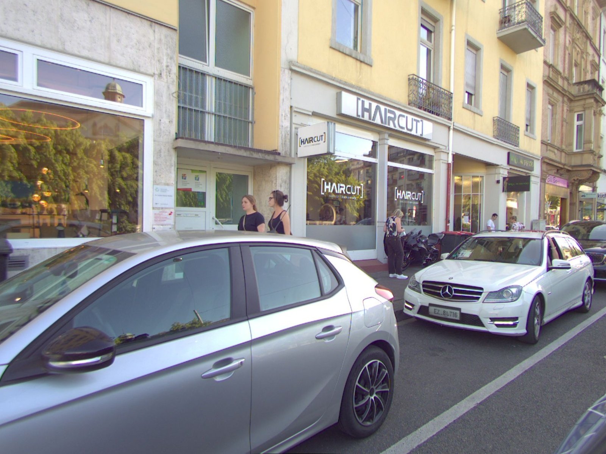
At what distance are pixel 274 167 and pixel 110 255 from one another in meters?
6.04

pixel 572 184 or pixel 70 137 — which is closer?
pixel 70 137

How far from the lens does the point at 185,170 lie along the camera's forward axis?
7273 mm

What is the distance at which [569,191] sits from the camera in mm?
21144

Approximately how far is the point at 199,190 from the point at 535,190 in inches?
655

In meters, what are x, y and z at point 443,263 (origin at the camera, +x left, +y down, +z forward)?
(-2.19, 0.55, 5.89)

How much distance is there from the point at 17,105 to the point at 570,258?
9045 mm

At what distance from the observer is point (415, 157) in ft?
47.7

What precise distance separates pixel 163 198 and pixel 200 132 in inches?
75.1

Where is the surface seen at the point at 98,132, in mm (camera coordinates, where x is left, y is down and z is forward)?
(4849, -2164, 8813)

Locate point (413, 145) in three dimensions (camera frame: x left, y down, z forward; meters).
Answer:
(-3.29, -2.34, 11.28)

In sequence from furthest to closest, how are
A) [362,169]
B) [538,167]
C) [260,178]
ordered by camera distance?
[538,167] > [362,169] > [260,178]

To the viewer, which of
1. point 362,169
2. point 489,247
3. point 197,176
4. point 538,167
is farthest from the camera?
point 538,167

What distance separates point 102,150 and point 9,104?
293 centimetres

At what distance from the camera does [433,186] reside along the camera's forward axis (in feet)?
40.3

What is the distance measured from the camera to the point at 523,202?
707 inches

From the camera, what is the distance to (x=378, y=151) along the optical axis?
33.3 ft

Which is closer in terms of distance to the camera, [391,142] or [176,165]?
[176,165]

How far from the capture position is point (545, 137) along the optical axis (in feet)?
60.1

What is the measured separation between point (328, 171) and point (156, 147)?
1056 cm

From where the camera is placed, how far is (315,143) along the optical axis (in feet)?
24.8

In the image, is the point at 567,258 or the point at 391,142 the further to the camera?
the point at 391,142

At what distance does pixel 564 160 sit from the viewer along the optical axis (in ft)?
64.8
